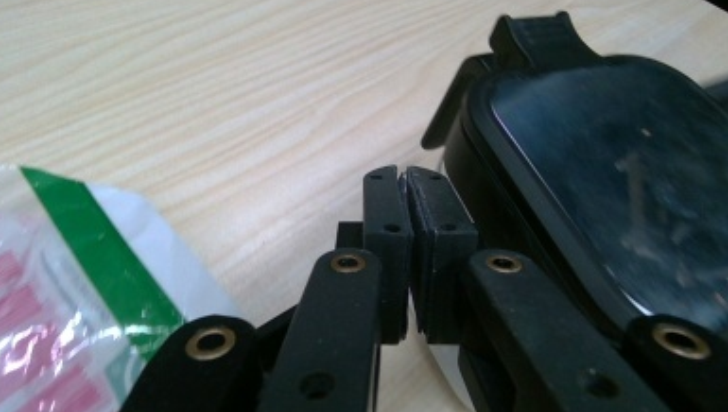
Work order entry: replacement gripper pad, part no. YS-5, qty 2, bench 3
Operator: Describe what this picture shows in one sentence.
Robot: A black two-fingered gripper with its jaws nearly closed is held over a light wood-grain table, with a clear plastic packet with a green stripe and pink contents on the left and a container with a glossy dark lid on the right.
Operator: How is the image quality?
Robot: Slightly soft and grainy, but clear enough
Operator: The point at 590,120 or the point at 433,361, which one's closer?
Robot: The point at 590,120
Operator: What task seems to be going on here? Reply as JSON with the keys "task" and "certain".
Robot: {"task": "unclear; the gripper is near a packet and a lidded container but is not visibly holding anything", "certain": false}
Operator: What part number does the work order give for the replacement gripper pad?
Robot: YS-5
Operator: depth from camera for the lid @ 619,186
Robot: 8.9 cm
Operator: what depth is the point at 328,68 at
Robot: 22.5 cm
